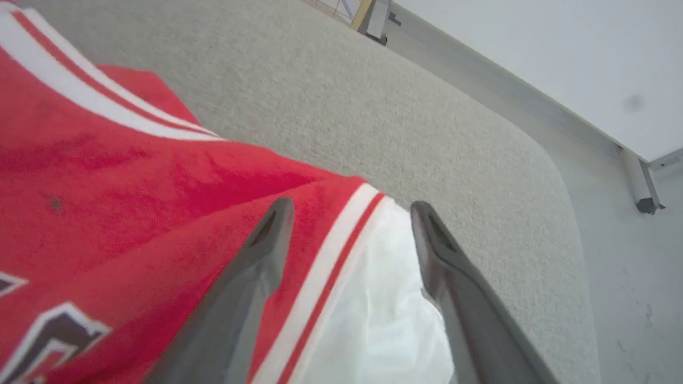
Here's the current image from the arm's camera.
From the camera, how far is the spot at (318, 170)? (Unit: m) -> 0.169 m
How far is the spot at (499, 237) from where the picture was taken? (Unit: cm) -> 24.7 cm
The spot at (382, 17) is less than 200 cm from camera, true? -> yes
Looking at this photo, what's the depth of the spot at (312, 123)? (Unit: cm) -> 21.0 cm
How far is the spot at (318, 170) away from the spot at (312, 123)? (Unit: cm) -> 5.5 cm
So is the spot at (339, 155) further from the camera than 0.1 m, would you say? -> yes
